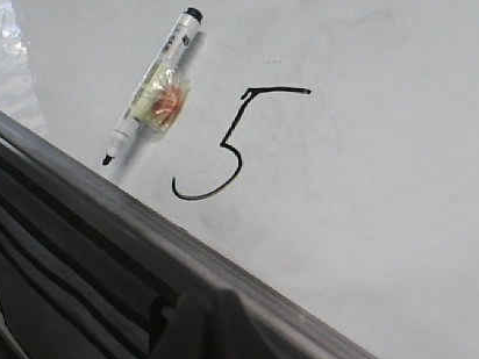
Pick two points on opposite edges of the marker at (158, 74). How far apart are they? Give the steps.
Actual size ≈ 13.4 cm
Edges: (105, 165), (197, 9)
Size in the image = √((197 − 105)² + (165 − 9)²) = 181 px
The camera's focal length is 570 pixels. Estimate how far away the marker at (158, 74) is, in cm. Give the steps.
Depth = focal length × actual size ÷ size in the image = 570 × 13.4 ÷ 181 = 42.2 cm
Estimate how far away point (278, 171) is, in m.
0.344
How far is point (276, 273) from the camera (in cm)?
31.9
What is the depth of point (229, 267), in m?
0.336
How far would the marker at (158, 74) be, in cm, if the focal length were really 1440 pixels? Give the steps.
Depth = focal length × actual size ÷ size in the image = 1440 × 13.4 ÷ 181 = 106.6 cm
